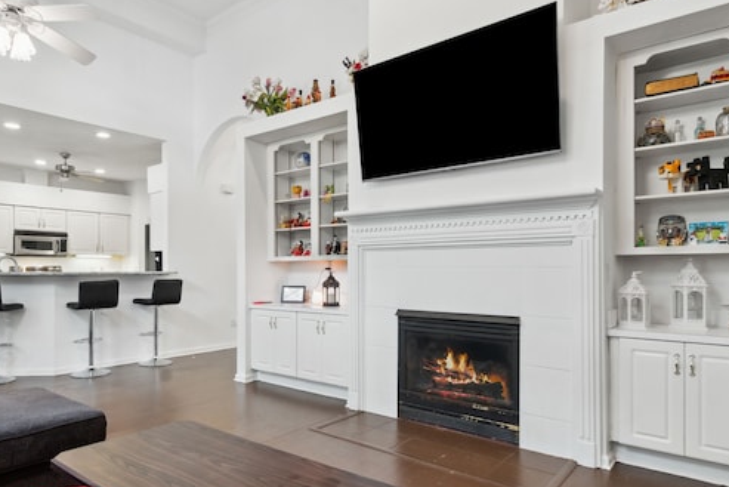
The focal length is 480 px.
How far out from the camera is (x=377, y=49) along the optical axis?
4098 millimetres

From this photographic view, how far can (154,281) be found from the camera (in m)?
5.94

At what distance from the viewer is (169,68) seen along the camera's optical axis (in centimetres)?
646

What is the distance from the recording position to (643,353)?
114 inches

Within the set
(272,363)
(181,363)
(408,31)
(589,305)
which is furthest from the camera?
(181,363)

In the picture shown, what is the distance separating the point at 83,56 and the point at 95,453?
11.6 ft

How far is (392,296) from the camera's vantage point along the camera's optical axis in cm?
393

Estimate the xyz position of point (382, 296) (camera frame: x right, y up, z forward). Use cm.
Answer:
(14, -45, 398)

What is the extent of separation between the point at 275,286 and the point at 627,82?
3.73 m

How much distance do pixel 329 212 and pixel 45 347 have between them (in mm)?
3625

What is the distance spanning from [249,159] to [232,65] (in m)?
1.85

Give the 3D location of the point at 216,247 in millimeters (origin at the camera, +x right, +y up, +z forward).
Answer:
(-2195, -72, 6917)

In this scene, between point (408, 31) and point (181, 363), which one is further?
point (181, 363)

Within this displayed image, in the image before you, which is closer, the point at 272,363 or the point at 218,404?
the point at 218,404

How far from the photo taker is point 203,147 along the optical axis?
6614 millimetres

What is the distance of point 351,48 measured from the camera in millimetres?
5177

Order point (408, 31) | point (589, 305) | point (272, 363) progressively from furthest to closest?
1. point (272, 363)
2. point (408, 31)
3. point (589, 305)

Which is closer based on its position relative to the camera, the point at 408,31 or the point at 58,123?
the point at 408,31

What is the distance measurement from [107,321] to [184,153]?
98.0 inches

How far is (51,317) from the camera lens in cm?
523

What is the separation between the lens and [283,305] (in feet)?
16.0

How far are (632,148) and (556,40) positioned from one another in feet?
2.77

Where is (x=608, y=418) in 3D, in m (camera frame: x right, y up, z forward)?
(1.50, -1.08, 2.96)
